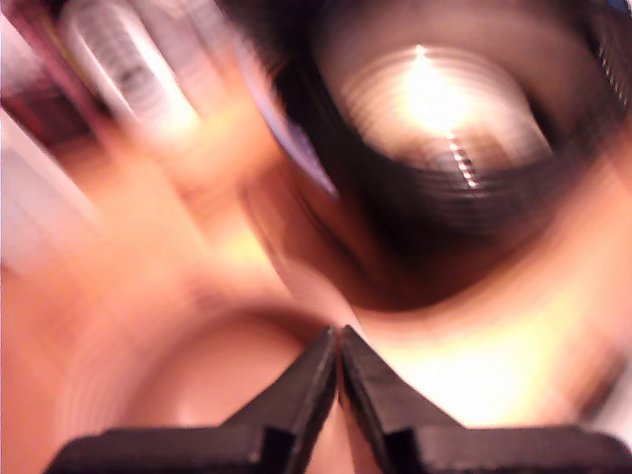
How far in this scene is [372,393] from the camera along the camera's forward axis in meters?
0.090

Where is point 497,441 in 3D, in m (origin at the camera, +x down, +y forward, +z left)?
(0.025, 0.055, -0.022)

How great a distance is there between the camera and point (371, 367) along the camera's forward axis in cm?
10.2

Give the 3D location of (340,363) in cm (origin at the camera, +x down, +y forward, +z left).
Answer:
(3.3, 11.6, -0.5)

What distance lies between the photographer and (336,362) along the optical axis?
0.115m

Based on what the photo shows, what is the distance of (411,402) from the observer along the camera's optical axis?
3.42 inches

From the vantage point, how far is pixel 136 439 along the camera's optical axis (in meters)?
0.057

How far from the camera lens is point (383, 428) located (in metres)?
0.077

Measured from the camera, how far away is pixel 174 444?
0.183 feet

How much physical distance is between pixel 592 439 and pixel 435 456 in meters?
0.020

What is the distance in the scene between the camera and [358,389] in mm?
94

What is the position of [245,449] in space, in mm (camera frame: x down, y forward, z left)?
(26, 55, 9)

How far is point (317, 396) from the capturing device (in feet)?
0.307
